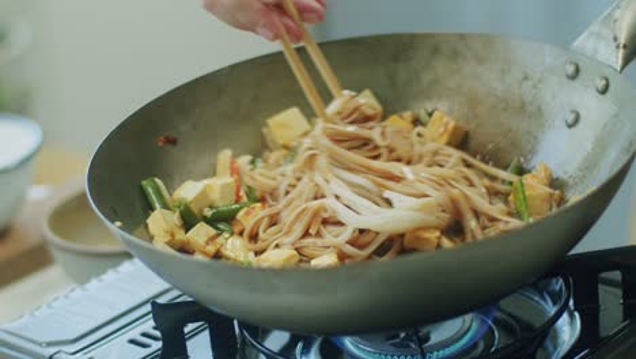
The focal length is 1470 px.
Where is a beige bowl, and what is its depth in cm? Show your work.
Position in the image: (82, 240)
Edges: (57, 203), (103, 271)
Apparent size = sqrt((103 - 57)^2 + (271 - 203)^2) = 82 px
Physical size ≈ 5.5 cm
Depth = focal length * physical size / apparent size = 1470 * 5.5 / 82 = 98.6 cm
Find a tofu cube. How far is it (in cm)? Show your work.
Position in the image: (538, 199)
Edges: (510, 195), (560, 201)
Apparent size = sqrt((560 - 510)^2 + (201 - 195)^2) = 50 px
Physical size ≈ 2.7 cm
Depth = focal length * physical size / apparent size = 1470 * 2.7 / 50 = 79.4 cm
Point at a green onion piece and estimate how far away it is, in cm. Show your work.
Position in the image: (521, 200)
Edges: (517, 180), (525, 220)
Apparent size = sqrt((525 - 517)^2 + (220 - 180)^2) = 41 px
Physical size ≈ 2.2 cm
Depth = focal length * physical size / apparent size = 1470 * 2.2 / 41 = 78.9 cm
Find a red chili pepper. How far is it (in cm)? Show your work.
Position in the image: (235, 178)
Edges: (234, 158), (238, 201)
Apparent size = sqrt((238 - 234)^2 + (201 - 158)^2) = 43 px
Physical size ≈ 2.5 cm
Depth = focal length * physical size / apparent size = 1470 * 2.5 / 43 = 85.5 cm
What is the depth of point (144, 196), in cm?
80.8
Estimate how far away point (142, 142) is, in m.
0.824
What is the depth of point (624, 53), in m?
0.782
